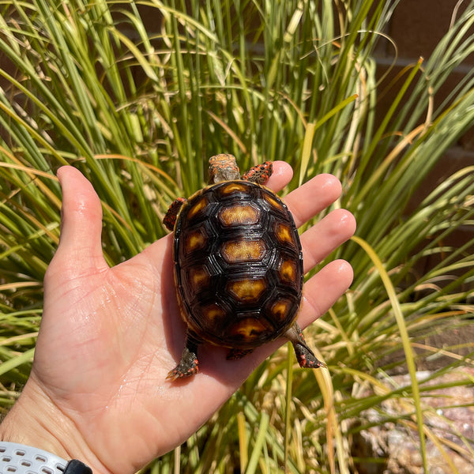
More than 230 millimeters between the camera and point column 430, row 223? yes
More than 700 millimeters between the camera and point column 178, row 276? no
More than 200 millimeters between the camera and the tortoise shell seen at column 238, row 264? yes
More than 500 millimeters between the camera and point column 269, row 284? no
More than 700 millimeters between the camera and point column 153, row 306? no
